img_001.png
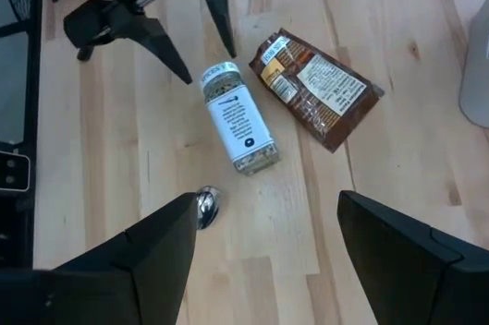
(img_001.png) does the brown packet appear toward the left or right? right
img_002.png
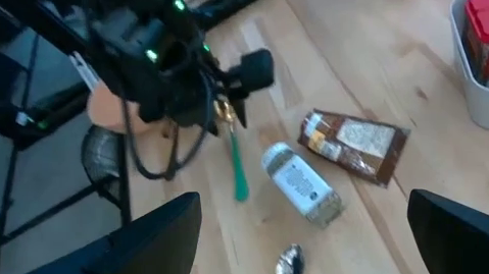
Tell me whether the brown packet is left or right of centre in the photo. right
